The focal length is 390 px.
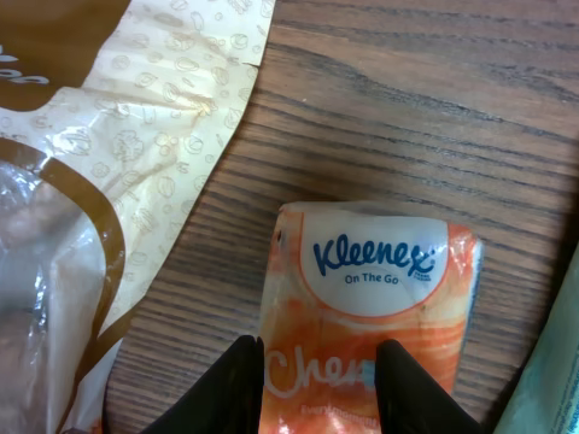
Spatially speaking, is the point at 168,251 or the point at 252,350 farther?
the point at 168,251

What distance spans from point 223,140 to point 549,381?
0.11 metres

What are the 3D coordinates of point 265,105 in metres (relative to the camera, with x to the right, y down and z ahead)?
(-0.007, -0.035, 0.122)

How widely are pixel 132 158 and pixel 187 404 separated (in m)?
0.07

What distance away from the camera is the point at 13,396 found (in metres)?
0.11

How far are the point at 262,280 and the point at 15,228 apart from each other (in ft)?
0.22

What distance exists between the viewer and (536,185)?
11.0 centimetres

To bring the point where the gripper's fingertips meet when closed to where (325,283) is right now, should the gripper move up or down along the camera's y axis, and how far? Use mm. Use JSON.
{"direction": "up", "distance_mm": 18}

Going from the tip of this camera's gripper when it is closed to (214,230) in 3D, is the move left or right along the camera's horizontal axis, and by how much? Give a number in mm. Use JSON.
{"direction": "left", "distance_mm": 32}

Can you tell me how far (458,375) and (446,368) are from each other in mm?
30

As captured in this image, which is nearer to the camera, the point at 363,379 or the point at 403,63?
the point at 363,379

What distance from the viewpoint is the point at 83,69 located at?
0.11 metres

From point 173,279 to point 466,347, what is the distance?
0.313 ft

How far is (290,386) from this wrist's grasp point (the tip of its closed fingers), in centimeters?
1.1

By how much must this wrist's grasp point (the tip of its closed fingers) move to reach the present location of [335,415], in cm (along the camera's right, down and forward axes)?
(0.4, 1.5, 0.2)

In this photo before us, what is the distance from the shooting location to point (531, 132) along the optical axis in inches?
4.29

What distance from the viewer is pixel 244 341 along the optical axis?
8.9 cm

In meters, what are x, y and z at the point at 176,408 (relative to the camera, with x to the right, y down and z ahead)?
(-0.018, 0.030, 0.063)

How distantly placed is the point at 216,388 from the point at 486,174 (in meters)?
0.09

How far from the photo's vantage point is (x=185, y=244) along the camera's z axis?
0.424 ft

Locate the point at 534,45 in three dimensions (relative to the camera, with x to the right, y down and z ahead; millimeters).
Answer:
(72, -50, 107)

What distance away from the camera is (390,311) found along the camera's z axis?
93 millimetres

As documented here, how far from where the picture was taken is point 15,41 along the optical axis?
0.385 feet

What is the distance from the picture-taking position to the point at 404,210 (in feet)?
0.38
